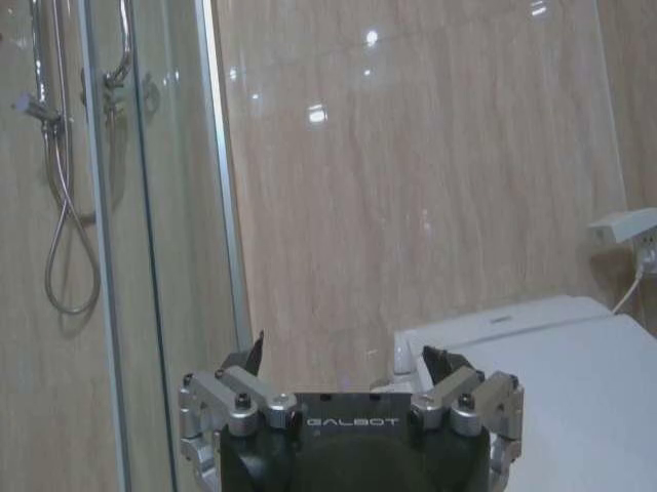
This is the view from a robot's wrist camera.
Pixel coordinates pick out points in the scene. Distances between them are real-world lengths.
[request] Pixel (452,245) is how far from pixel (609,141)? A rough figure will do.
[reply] approximately 0.48 m
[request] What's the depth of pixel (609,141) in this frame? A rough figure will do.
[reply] approximately 0.92 m
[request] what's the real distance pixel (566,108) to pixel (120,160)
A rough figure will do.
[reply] approximately 1.09 m
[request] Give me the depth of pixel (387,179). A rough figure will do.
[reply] approximately 0.95 m
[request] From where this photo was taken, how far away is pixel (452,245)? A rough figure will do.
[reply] approximately 0.93 m
